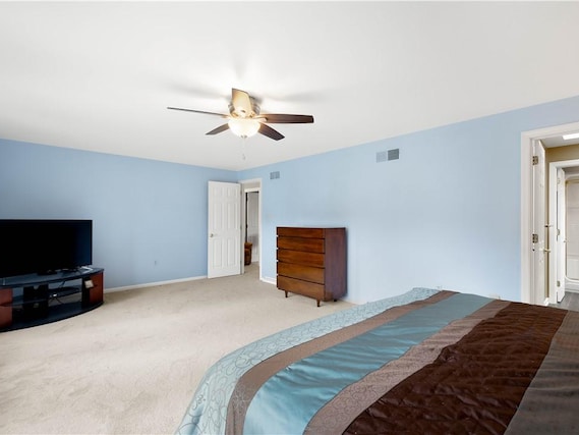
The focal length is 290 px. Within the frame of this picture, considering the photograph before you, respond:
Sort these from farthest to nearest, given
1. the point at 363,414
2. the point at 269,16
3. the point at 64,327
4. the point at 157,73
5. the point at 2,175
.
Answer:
the point at 2,175
the point at 64,327
the point at 157,73
the point at 269,16
the point at 363,414

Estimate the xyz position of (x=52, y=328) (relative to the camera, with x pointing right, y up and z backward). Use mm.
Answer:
(-2662, -1250, -3334)

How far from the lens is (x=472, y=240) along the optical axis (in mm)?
3044

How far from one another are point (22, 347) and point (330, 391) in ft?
11.1

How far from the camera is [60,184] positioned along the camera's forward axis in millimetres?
4483

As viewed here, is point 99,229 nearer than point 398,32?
No

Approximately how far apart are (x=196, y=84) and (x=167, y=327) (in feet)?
8.53

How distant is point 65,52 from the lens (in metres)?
1.96

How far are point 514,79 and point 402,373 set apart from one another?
2464 millimetres

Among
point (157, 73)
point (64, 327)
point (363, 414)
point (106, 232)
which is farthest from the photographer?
point (106, 232)

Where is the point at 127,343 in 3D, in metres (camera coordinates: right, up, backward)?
(-1.59, -1.25, -2.89)

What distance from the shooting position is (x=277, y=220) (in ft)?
18.0

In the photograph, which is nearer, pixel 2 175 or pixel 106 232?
pixel 2 175

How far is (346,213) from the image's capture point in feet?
14.1

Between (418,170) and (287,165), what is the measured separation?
2.43 metres

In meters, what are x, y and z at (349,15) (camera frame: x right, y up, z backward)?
(0.33, 1.10, -1.55)

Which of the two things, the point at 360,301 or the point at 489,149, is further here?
the point at 360,301

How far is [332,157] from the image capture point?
448 centimetres

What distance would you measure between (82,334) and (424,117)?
436 cm

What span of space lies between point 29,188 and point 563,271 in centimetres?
824

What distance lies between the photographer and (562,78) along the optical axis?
217 centimetres

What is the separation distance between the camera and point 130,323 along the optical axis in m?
3.45

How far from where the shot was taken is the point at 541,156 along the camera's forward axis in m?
3.03
